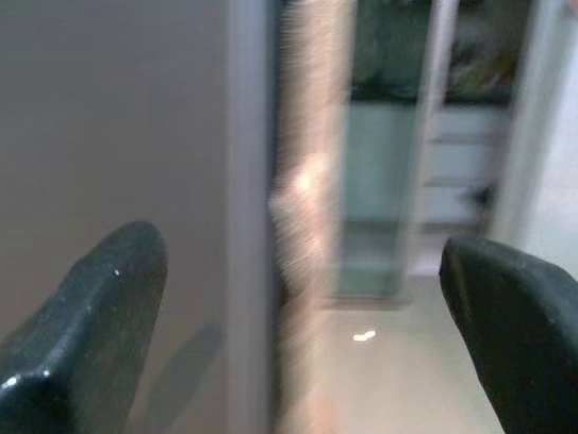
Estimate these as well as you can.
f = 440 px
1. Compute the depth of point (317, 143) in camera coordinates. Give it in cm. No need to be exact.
Roughly 17 cm from the viewpoint.
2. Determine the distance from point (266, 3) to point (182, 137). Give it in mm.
That's roughly 57 mm.
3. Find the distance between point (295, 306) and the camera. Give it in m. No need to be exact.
That's 0.19 m.
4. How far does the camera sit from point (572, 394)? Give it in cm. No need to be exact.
Close to 6 cm.
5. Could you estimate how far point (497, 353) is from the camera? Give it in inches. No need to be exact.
It's about 3 in away.
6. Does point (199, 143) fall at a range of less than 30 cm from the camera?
yes
